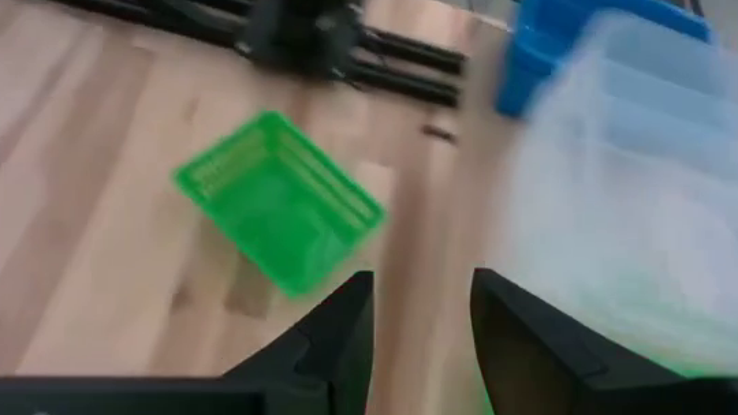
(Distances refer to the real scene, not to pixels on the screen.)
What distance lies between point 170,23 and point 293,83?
0.492ft

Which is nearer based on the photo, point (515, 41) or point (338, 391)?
point (338, 391)

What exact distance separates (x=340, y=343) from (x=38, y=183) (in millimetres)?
454

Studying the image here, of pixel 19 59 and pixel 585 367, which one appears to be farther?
pixel 19 59

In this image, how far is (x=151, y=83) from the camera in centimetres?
47.6

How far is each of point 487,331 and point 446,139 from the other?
44.4 cm

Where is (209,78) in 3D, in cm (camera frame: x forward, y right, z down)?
(49.4, -17.5, -14.2)

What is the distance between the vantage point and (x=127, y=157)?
437 mm

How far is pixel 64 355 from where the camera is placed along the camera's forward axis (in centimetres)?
35.4

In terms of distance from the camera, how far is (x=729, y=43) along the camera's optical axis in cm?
228.8

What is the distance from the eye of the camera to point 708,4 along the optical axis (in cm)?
240.9

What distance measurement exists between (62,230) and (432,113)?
395 millimetres

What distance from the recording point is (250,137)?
1.380 ft

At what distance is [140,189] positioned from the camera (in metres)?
0.425

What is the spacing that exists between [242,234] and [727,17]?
3068 millimetres

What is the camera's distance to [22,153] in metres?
0.418

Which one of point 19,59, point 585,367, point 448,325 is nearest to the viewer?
point 585,367

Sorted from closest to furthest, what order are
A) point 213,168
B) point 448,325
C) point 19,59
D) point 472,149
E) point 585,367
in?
point 585,367, point 448,325, point 472,149, point 213,168, point 19,59

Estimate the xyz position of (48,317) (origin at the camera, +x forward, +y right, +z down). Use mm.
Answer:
(364, -260, 89)

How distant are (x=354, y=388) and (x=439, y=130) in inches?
18.48

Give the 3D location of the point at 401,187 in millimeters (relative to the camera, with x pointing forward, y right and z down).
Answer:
(479, 35, -21)

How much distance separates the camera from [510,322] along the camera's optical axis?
0.263 feet

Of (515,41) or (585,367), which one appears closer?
(585,367)
